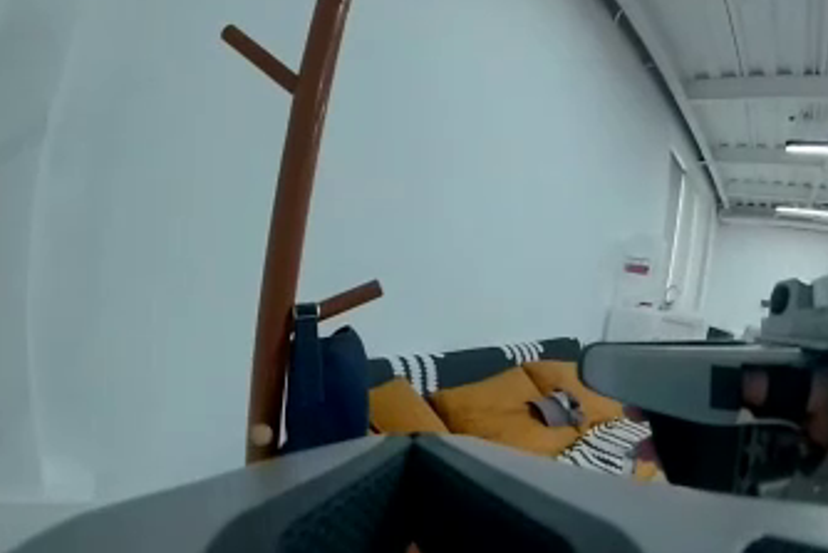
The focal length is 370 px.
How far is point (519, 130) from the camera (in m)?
1.330
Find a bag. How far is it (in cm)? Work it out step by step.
Location: (323, 410)
Endpoints: (289, 377), (366, 381)
Apparent size = √((366 - 289)² + (381 - 377)²) = 77 px
Physical size ≈ 6.4 cm
Depth = focal length × physical size / apparent size = 370 × 6.4 / 77 = 30.8 cm
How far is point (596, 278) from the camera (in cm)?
192.0
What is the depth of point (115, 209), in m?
0.593
